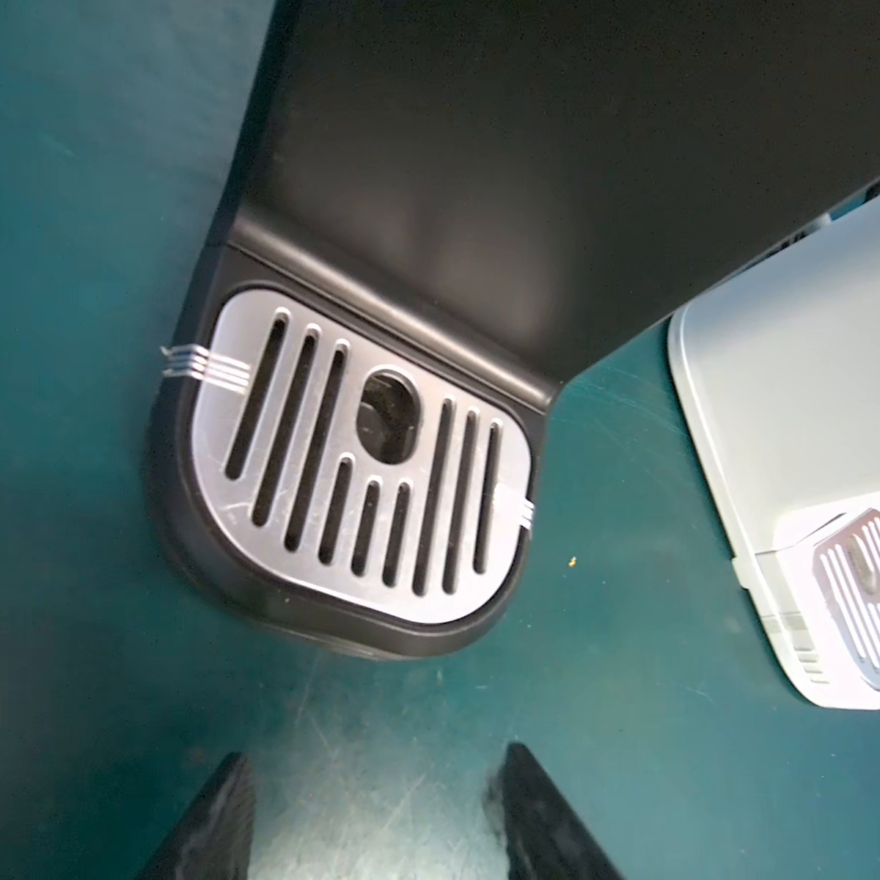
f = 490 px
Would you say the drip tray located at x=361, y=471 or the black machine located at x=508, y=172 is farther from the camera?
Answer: the drip tray
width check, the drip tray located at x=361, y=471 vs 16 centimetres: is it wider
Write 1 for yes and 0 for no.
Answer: 0
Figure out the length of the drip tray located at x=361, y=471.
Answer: ~10.0 centimetres
